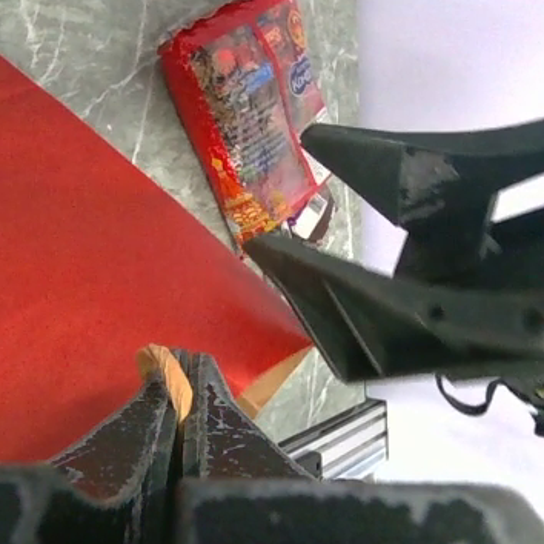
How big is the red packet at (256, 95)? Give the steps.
Physical size ≈ 20.6 cm
Edges: (218, 9), (304, 203)
Size in the image = √((304 − 218)² + (203 − 9)²) = 212 px
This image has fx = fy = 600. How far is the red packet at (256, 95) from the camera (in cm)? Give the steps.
Depth = focal length × physical size / size in the image = 600 × 20.6 / 212 = 58.3 cm
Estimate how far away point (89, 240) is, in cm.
27.4
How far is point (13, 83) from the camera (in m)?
0.330
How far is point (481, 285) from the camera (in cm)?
24.7
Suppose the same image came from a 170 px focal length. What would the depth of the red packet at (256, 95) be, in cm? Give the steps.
Depth = focal length × physical size / size in the image = 170 × 20.6 / 212 = 16.5 cm
